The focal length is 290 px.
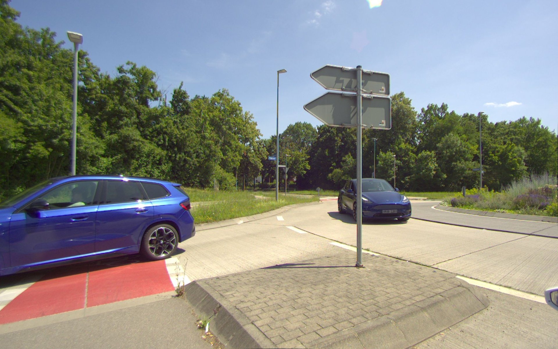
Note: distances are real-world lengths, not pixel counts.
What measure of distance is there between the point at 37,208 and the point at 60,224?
374 millimetres

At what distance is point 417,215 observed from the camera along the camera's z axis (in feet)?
36.1

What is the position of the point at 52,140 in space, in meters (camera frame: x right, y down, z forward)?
(-12.03, -1.83, 15.07)

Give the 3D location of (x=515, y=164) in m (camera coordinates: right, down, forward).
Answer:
(42.68, -2.15, 52.21)

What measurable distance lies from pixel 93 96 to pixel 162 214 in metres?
20.1

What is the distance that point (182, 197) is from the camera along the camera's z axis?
19.8 feet

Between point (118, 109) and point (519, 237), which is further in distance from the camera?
point (118, 109)

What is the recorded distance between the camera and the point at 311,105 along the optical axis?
4.32m

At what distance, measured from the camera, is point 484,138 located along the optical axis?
54.4 metres

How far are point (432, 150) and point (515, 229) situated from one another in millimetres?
46015

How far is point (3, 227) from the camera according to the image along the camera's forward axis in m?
3.96

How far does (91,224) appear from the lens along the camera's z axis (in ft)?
15.3

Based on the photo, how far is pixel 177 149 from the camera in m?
25.0

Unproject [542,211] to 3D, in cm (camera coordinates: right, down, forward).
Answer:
(938, 120, 1027)

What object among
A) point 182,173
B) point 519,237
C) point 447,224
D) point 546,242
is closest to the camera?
point 546,242

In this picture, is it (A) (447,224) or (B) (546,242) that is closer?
(B) (546,242)

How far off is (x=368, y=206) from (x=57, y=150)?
17.2 meters

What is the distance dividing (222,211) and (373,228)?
18.7 feet

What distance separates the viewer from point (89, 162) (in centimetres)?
1827

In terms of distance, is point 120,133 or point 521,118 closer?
point 120,133

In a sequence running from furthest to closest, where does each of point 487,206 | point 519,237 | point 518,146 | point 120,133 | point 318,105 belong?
1. point 518,146
2. point 120,133
3. point 487,206
4. point 519,237
5. point 318,105

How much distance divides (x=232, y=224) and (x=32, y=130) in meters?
13.0

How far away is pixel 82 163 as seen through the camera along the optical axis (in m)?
17.6
